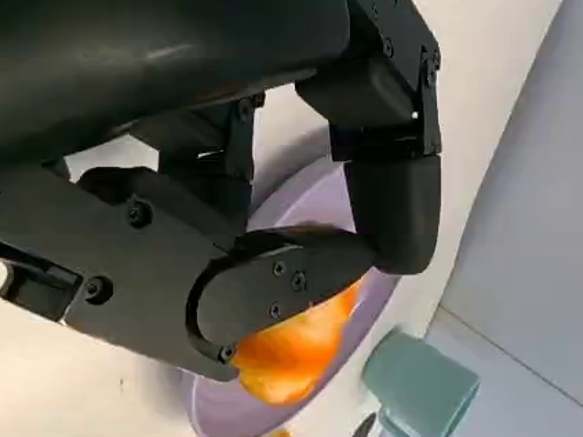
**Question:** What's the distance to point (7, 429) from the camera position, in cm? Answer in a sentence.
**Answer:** Point (7, 429) sits 21.6 cm from the camera.

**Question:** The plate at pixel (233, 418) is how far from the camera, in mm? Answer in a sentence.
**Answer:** The plate at pixel (233, 418) lies at roughly 329 mm from the camera.

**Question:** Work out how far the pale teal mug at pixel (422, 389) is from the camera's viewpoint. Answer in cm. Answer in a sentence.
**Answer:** From the lens, the pale teal mug at pixel (422, 389) is about 49.3 cm away.

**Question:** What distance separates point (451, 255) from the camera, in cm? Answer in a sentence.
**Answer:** Point (451, 255) is at a depth of 58.7 cm.

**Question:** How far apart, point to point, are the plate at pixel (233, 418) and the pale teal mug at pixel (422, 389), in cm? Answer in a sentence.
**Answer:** Measured in 3D, the distance from the plate at pixel (233, 418) to the pale teal mug at pixel (422, 389) is 22.8 cm.

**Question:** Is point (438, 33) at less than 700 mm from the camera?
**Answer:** Yes

